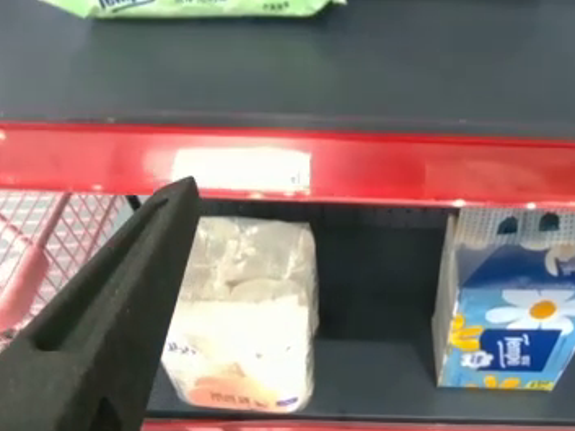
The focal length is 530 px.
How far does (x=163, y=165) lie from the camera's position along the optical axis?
30.7 cm

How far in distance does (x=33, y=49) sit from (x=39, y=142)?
87 millimetres

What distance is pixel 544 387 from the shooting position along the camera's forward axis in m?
0.586

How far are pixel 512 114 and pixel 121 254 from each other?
0.799ft

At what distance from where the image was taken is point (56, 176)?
1.058ft

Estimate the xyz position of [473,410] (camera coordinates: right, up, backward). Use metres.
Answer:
(0.214, -0.225, -0.591)

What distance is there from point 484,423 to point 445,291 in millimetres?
168

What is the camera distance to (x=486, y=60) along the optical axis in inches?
12.59

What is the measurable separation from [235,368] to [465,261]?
25.5cm

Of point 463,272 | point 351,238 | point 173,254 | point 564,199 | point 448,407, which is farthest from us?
point 351,238

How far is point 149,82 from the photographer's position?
329 millimetres

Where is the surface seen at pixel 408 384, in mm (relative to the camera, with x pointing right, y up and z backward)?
(145, -201, -622)

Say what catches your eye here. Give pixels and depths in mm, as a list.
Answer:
- blue tissue box (525, 321): 490 mm
- white plastic bag (240, 313): 528 mm

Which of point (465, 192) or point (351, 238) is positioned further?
point (351, 238)

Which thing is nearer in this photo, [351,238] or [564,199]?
[564,199]

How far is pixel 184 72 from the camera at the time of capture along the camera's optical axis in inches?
13.13

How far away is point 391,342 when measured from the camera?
658mm

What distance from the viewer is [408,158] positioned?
281mm
